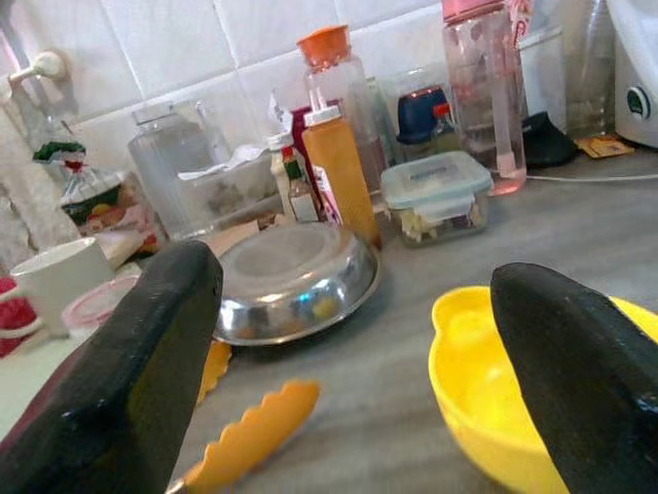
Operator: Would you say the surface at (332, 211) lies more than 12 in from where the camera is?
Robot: Yes
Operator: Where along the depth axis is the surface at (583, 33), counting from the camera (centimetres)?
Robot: 56.2 cm, roughly.
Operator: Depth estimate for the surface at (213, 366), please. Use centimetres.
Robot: 33.0 cm from the camera.
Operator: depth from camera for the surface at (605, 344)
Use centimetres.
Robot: I'd estimate 6.4 cm.
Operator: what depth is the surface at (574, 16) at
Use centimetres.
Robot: Close to 57.0 cm.
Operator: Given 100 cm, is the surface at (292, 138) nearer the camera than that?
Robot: Yes
